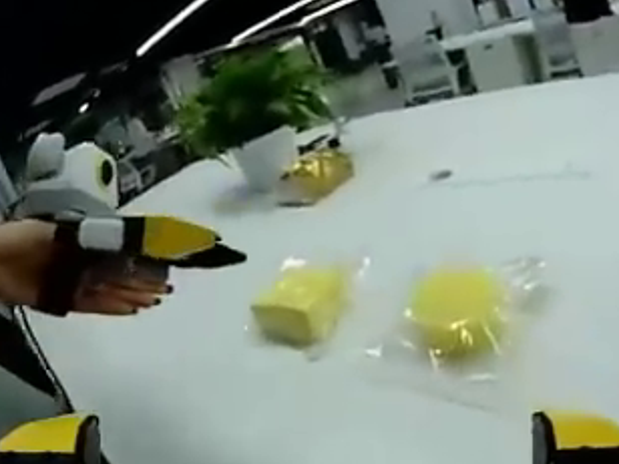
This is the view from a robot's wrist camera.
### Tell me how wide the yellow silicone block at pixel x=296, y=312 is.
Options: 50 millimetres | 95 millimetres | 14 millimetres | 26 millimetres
95 millimetres

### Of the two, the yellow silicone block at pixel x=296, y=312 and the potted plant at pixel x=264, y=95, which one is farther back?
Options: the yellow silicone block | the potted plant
the potted plant

